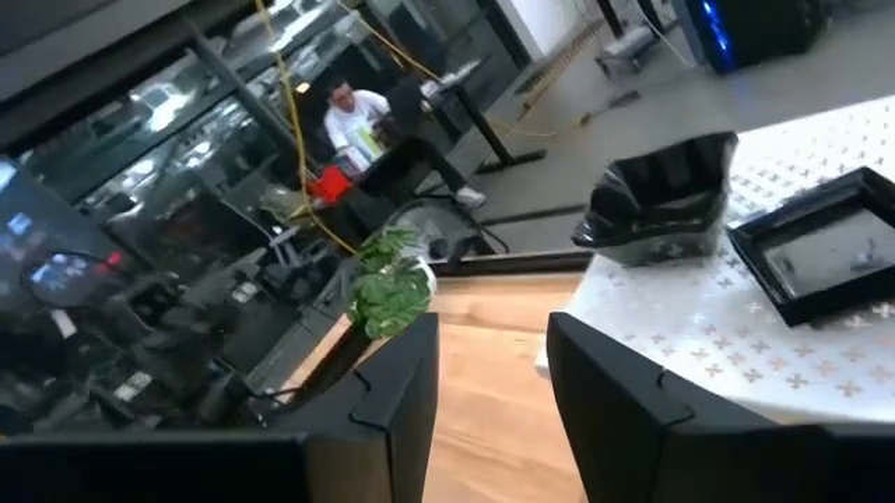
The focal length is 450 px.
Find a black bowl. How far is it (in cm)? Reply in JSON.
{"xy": [657, 196], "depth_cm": 31.1}
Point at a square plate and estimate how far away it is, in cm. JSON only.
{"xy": [825, 252], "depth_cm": 20.0}
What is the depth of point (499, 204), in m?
3.022
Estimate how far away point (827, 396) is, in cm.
17.1
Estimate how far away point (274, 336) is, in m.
3.559
